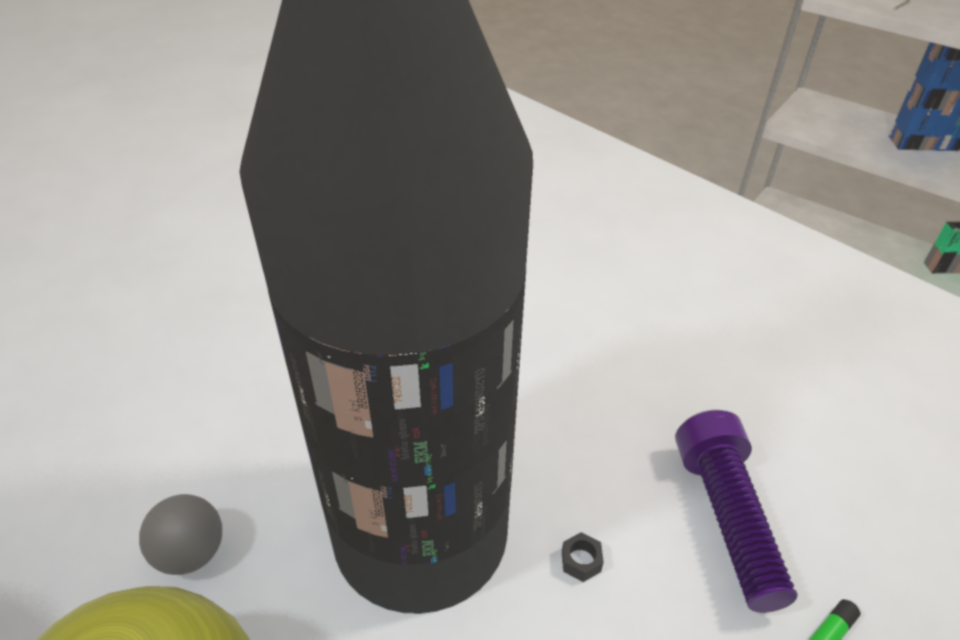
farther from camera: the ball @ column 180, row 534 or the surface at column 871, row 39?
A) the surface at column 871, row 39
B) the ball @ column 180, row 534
A
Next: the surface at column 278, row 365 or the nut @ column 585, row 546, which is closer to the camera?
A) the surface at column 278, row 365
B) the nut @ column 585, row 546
B
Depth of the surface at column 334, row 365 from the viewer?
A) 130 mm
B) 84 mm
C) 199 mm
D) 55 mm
C
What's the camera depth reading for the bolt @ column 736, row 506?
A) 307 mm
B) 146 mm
A
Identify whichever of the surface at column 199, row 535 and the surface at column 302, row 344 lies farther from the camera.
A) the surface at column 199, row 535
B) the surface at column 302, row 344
A
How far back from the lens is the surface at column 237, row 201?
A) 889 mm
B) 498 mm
B
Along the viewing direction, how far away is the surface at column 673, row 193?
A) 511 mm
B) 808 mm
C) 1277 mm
A
